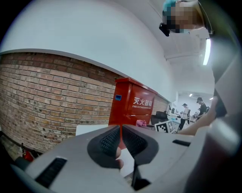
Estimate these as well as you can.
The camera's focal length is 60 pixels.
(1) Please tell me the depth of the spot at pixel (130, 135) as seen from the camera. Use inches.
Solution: 3.2 inches.
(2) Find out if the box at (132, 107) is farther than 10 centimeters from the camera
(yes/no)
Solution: Yes.
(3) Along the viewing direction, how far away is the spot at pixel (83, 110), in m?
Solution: 0.558 meters.
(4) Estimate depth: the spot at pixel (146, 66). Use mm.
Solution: 876 millimeters.
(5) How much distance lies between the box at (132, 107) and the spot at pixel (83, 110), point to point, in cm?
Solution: 53.3 centimeters.
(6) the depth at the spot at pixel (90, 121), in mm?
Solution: 613 millimeters.
